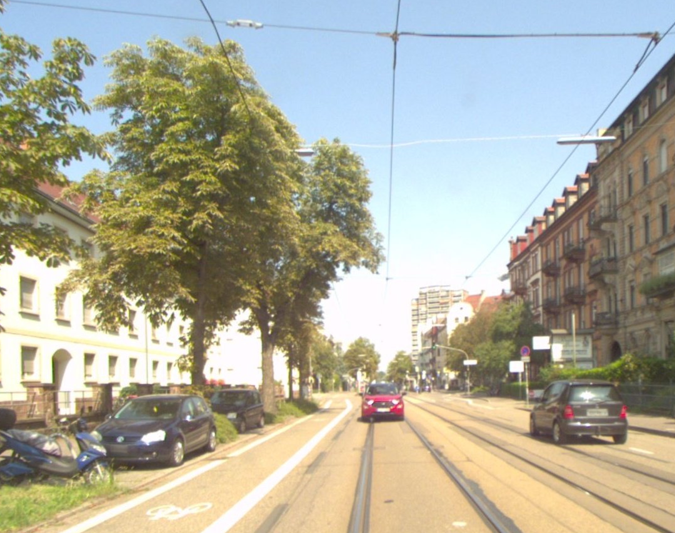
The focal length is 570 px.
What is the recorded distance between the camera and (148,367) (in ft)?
125

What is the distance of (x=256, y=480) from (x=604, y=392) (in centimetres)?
821

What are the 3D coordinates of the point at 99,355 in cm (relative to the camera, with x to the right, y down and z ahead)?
(-1284, 504, 3183)

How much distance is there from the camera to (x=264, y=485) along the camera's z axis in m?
9.37

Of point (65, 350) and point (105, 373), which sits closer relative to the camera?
point (65, 350)

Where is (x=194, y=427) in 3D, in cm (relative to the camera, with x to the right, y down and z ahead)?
(-325, 368, 1277)

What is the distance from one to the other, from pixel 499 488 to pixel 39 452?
7.01 m

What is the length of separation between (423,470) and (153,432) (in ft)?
18.4

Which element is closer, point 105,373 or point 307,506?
point 307,506

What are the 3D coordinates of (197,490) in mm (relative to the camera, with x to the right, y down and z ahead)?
(-2359, 3766, 9231)

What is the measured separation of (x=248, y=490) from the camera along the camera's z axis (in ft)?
29.7

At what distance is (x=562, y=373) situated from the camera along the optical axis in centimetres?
3161

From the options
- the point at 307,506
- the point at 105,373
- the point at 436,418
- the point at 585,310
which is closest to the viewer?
the point at 307,506

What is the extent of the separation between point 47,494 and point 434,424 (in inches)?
502

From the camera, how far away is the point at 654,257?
3384cm

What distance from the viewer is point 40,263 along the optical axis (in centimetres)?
842

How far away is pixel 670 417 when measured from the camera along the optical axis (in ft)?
59.9

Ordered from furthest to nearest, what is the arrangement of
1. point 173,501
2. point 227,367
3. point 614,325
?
point 227,367
point 614,325
point 173,501

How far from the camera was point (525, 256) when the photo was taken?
63328mm

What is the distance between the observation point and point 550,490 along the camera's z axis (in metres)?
7.26

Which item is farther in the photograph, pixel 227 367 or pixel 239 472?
pixel 227 367

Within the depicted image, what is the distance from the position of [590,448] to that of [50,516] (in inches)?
405

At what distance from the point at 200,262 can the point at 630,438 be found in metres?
12.3
